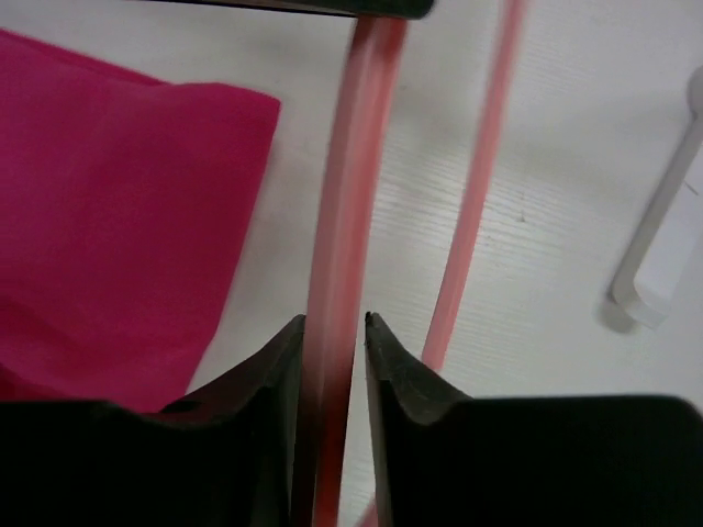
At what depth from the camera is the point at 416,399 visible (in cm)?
7.7

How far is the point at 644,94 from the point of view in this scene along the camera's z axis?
0.31 m

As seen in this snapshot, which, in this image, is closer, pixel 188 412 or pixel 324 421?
pixel 188 412

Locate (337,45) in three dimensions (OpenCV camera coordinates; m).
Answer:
(-0.011, -0.153, 0.299)

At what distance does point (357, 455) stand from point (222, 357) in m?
0.11

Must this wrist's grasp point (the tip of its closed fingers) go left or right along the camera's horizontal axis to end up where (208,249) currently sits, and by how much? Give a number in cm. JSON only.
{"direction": "left", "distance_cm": 8.2}

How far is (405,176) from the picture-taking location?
0.30m

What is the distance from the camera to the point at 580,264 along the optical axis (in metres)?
0.30

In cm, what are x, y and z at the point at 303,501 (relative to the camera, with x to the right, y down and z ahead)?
(-1.4, 6.7, 12.2)

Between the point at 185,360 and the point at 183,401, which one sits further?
the point at 185,360

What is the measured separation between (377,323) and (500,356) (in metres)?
0.19

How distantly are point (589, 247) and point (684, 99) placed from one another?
0.13 meters

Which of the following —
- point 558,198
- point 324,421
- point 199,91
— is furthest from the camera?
point 558,198

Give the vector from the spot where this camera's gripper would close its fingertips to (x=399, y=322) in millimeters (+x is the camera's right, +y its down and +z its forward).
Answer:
(36, 18, 141)

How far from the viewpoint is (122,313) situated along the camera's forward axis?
0.846 feet

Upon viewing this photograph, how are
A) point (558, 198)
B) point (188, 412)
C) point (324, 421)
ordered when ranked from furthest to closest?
point (558, 198)
point (324, 421)
point (188, 412)

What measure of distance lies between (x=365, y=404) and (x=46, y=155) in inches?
9.80

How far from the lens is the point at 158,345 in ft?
0.85

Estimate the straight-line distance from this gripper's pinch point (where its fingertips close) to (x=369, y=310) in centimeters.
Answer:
14.1

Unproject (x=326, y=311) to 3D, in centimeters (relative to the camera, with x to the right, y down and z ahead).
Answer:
(-0.7, 1.2, 11.8)

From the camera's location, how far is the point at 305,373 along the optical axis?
122 millimetres

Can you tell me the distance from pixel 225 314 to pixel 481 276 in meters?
0.17

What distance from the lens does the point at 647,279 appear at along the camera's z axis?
0.928 feet

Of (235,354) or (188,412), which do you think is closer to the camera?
(188,412)

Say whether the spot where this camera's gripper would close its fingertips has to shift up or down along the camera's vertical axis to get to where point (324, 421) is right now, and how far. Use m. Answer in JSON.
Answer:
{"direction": "down", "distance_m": 0.024}

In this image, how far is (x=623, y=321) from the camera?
0.983 ft

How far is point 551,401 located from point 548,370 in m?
0.29
